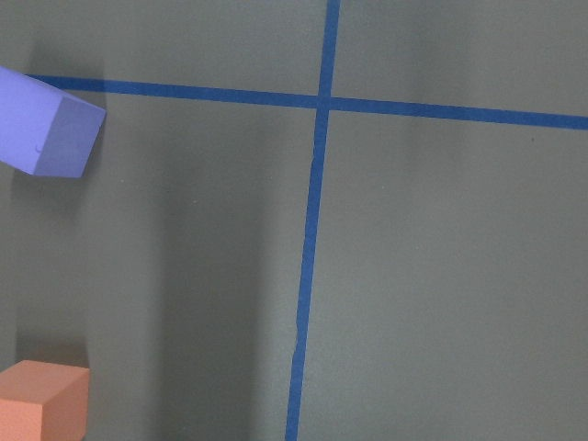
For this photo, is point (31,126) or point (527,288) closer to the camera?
point (31,126)
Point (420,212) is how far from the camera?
33.9 centimeters
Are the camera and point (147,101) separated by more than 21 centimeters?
yes
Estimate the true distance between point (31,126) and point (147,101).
8.8 centimeters
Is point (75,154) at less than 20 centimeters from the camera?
no
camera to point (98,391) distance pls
36.5 centimeters
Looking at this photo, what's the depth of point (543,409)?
34.3 centimeters
